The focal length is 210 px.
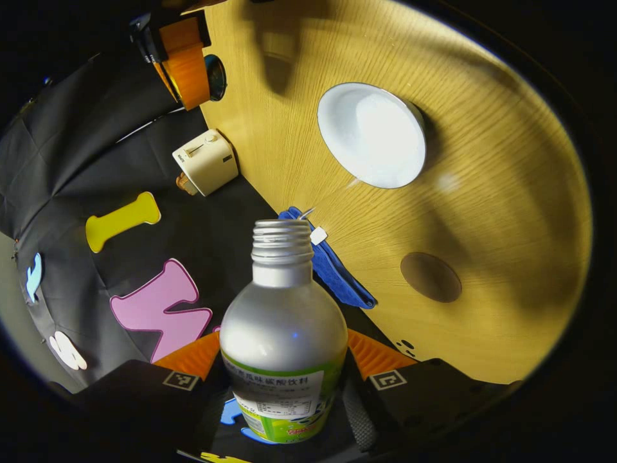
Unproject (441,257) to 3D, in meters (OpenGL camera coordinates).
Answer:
(0.160, -0.033, -0.206)

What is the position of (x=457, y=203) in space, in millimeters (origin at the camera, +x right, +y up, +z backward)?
(132, 28, -145)

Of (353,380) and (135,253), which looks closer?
(353,380)

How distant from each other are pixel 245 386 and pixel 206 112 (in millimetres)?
679

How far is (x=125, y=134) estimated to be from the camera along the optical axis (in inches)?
15.80

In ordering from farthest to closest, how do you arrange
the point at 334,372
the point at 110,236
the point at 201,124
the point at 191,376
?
1. the point at 201,124
2. the point at 110,236
3. the point at 334,372
4. the point at 191,376

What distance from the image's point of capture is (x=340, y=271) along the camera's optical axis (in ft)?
1.51

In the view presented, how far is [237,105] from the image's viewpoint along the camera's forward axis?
1.012ft

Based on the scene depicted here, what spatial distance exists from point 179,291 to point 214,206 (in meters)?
0.32

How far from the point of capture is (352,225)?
0.33m

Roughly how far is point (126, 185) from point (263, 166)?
0.56 meters

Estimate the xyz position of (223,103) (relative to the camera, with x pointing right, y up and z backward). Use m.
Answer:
(-0.174, 0.320, -0.339)

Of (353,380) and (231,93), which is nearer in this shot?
(353,380)

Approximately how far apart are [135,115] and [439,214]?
843 mm

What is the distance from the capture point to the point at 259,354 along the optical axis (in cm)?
7.0

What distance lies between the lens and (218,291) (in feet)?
1.58

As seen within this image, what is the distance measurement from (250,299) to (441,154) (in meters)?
0.17

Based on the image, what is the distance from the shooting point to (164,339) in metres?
0.36

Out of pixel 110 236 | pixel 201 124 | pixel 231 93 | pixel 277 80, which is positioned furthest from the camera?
pixel 201 124

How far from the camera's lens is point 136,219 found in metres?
0.49

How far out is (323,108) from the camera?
0.12m

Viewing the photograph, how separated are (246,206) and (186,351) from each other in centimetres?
58.6

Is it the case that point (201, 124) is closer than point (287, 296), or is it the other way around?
point (287, 296)
